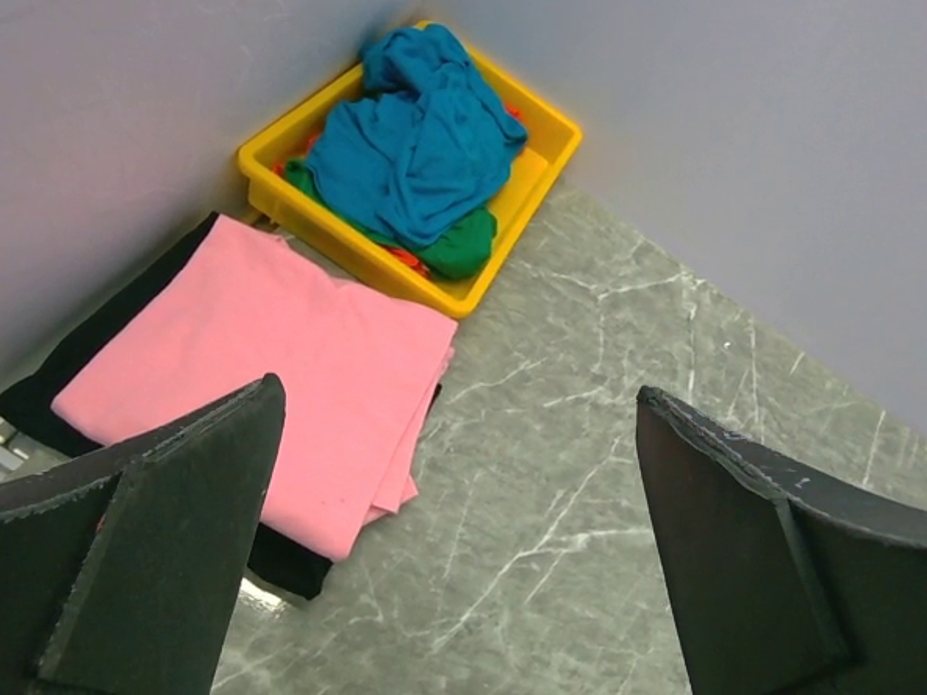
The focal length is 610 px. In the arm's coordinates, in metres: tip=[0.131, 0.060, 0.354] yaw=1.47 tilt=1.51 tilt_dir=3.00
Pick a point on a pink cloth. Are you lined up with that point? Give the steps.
Pink cloth: pixel (357, 355)
Where the gripper would land if lowered straight down: (246, 618)
Error right in the picture ≈ 0.035 m
Error up in the picture ≈ 0.187 m
Picture right, in the arm's axes = (cos(yaw), sin(yaw)) = (cos(1.47), sin(1.47)) = (0.101, 0.995)
Picture up, in the arm's axes = (-sin(yaw), cos(yaw)) = (-0.995, 0.101)
Move = error right · picture right + error up · picture up = 0.035 · (0.101, 0.995) + 0.187 · (-0.995, 0.101) = (-0.183, 0.054) m
Goal = tip + move = (0.131, 0.060) + (-0.183, 0.054) = (-0.052, 0.114) m
Length of the move = √((-0.183)² + 0.054²) = 0.191 m
Lined up (within 0.02 m)? 0.191 ≥ 0.02, so no
